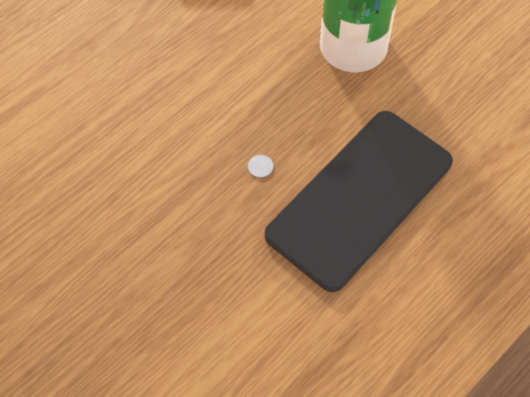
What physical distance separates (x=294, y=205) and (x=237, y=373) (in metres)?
0.139

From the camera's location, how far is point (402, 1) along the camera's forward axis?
2.405 ft

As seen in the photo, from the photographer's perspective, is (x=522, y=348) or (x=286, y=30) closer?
(x=286, y=30)

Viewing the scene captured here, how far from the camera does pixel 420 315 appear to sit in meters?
0.598

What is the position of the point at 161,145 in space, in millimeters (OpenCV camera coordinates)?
(-86, -44, 667)

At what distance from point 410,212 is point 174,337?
20.8 centimetres

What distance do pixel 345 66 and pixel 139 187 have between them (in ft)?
0.675

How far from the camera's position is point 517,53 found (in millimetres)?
705

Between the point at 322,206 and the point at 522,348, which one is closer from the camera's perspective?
the point at 322,206

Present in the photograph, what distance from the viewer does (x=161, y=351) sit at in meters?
0.589

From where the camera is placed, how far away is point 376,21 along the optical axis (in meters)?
0.640

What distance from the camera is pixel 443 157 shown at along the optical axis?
0.649 meters

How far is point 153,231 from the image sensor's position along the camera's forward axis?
632 millimetres

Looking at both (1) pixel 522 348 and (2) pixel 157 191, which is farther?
(1) pixel 522 348

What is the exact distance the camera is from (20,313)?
1.980 feet

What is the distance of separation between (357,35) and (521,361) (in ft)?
2.503

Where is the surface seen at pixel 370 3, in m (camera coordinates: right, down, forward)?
(0.081, -0.150, 0.618)
